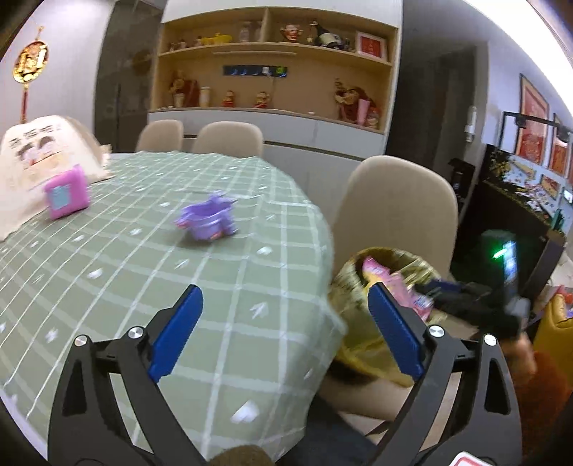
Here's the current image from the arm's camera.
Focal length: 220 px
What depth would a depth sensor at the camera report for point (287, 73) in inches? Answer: 50.6
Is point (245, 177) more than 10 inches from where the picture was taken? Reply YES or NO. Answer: YES
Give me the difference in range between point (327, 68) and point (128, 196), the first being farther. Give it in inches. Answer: 34.2
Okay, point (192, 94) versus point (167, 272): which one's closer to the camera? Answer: point (167, 272)
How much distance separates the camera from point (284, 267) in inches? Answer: 10.2
